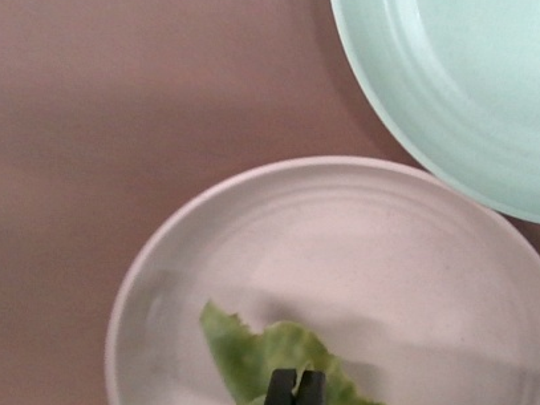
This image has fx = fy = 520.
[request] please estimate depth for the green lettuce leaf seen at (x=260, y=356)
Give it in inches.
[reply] Roughly 7.4 in from the viewpoint.
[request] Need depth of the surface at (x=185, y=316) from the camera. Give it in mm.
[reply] 229 mm or so.
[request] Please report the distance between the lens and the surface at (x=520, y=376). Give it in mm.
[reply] I'd say 204 mm.
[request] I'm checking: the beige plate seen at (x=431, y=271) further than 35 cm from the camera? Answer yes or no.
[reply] no
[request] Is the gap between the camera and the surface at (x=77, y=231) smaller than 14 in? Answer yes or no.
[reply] yes
